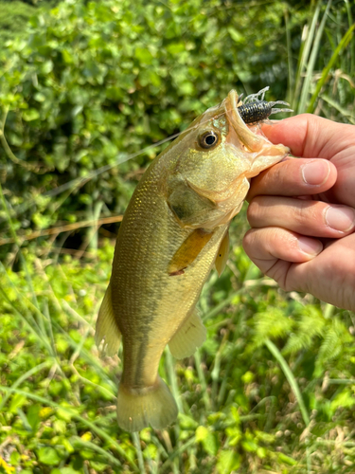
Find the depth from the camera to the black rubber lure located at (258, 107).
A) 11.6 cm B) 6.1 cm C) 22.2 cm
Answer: C)
